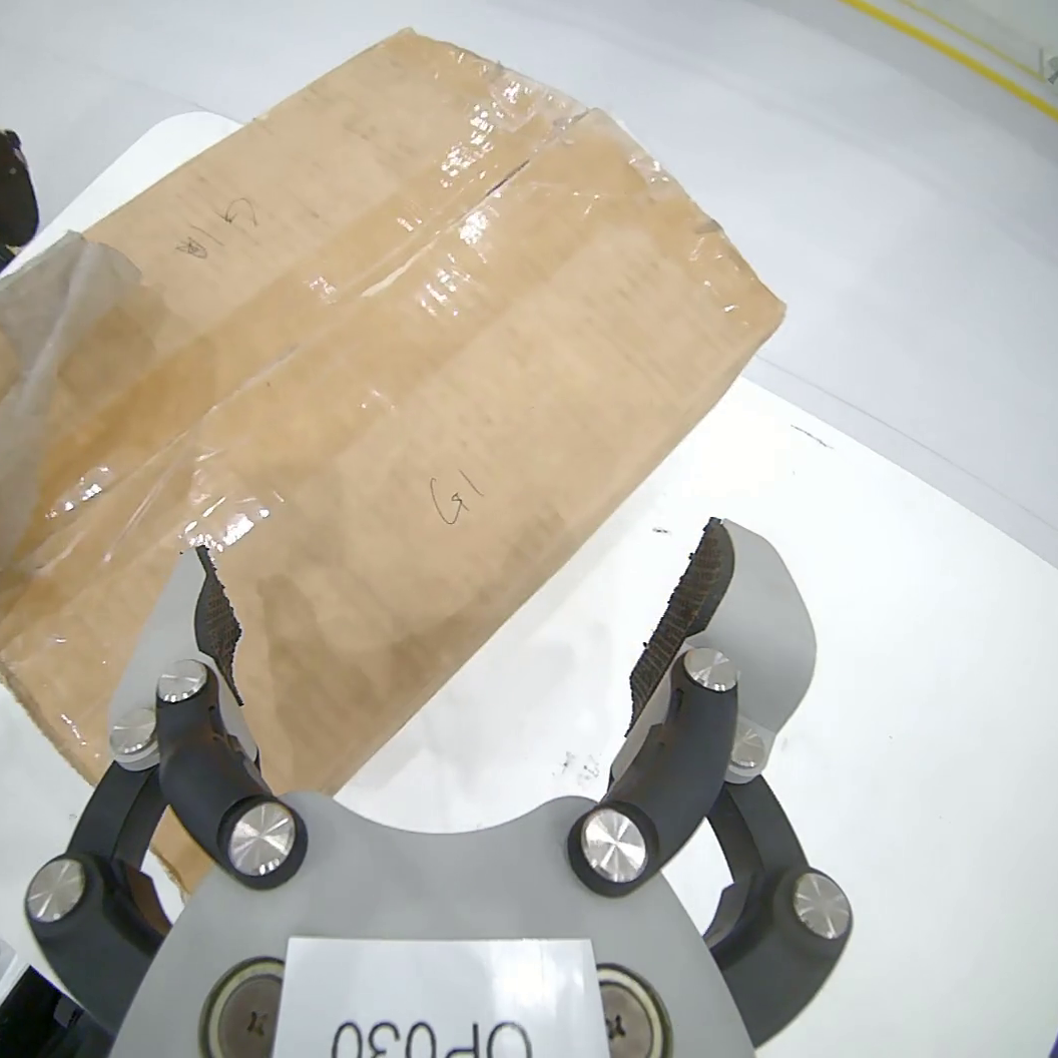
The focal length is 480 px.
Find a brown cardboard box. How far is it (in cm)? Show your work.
Pixel: (399, 336)
Endpoints: (8, 682), (614, 123)
Size in pixels = sqrt((614 - 8)^2 + (682 - 123)^2) = 824 px
Real size ≈ 31.3 cm
Depth = focal length * real size / size in pixels = 480 * 31.3 / 824 = 18.2 cm
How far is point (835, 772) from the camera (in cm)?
29.7
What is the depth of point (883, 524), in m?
0.34
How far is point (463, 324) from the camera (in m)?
0.18
